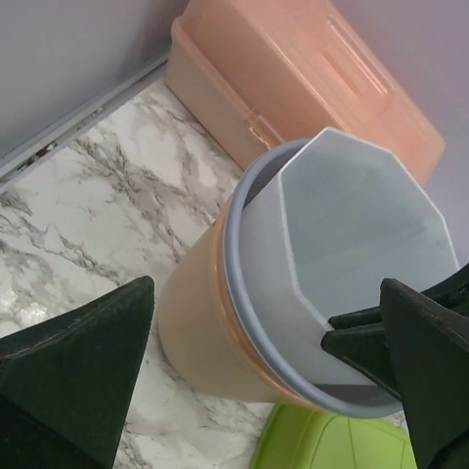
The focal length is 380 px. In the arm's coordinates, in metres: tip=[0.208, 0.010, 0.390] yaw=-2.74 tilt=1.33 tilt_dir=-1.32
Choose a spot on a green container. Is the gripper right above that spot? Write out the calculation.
Green container: pixel (301, 439)
Going straight down, the gripper lands at: (109, 369)
Error right in the image ~ 0.228 m
Error up in the image ~ -0.079 m
Image right, in the arm's axes = (cos(yaw), sin(yaw)) = (cos(-2.74), sin(-2.74)) = (-0.920, -0.391)
Image up, in the arm's axes = (-sin(yaw), cos(yaw)) = (0.391, -0.920)
Move = error right * image right + error up * image up = 0.228 * (-0.920, -0.391) + (-0.079) * (0.391, -0.920) = (-0.241, -0.016) m
Goal = tip + move = (0.208, 0.010) + (-0.241, -0.016) = (-0.033, -0.006) m
Distance to move = sqrt((-0.241)**2 + (-0.016)**2) = 0.242 m
Lined up (within 0.02 m)? 0.242 >= 0.02, so no
